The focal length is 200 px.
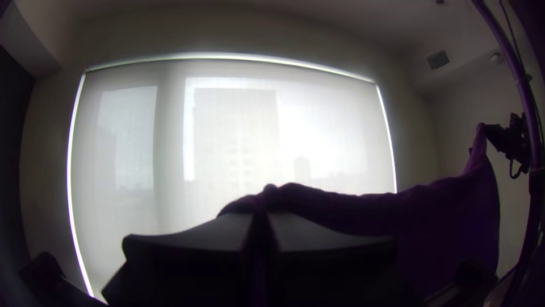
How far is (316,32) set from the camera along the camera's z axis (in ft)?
3.618

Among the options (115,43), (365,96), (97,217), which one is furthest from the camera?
(365,96)

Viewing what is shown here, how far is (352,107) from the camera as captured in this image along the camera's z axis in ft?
3.508

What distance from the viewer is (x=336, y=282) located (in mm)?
37

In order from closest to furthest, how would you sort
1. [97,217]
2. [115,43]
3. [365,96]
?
[97,217] → [115,43] → [365,96]

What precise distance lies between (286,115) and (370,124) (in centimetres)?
59.3

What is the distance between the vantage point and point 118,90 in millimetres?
745

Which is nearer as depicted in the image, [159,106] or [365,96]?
[159,106]

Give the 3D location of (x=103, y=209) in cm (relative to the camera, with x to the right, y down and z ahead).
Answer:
(-69.4, 23.4, 65.0)

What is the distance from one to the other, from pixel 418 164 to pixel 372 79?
78.2cm

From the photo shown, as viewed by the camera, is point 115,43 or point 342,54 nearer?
point 115,43

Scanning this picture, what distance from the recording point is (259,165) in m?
0.864

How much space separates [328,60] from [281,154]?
0.707 metres

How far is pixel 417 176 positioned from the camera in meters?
1.188

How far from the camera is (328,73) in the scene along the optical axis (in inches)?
42.05

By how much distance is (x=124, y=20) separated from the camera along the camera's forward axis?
779mm

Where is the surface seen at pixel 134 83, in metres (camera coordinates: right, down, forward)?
(-0.610, -0.359, 0.770)

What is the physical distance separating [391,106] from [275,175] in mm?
1080

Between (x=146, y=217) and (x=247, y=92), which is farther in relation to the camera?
(x=247, y=92)

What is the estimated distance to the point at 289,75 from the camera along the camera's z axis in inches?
38.83

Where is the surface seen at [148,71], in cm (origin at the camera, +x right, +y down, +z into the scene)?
(-55.0, -42.7, 79.7)

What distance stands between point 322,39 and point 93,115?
4.728 feet

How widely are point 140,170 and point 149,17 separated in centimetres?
91.9
